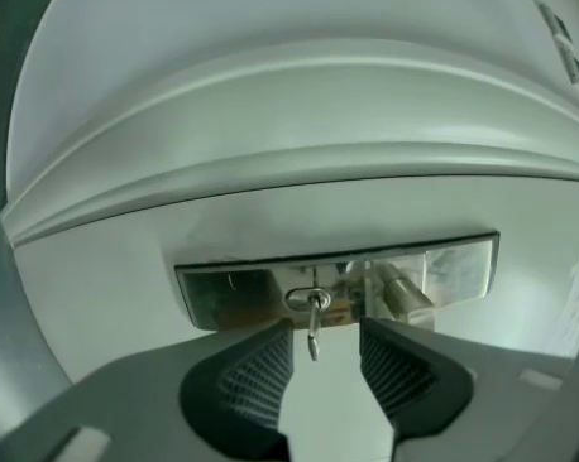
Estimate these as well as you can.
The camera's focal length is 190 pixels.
1. Along the viewing direction, how far away is the surface at <446, 222>?
Around 5.1 in.
2. Give me the depth of the surface at <336, 165>.
Around 5.5 in.
3. From this vantage point, how far off is the surface at <307, 189>?
Around 5.7 in.
4. Let me know the depth of the surface at <264, 168>.
Around 5.9 in.
5. please estimate depth for the surface at <190, 255>
Around 6.7 in.
6. Estimate the distance between the camera and the surface at <341, 290>.
Around 5.8 in.
7. How far is it from the surface at <264, 168> over to the surface at <272, 85>?
Around 2.5 in.
8. Looking at this photo, what's the depth of the surface at <272, 85>?
Around 4.8 in.
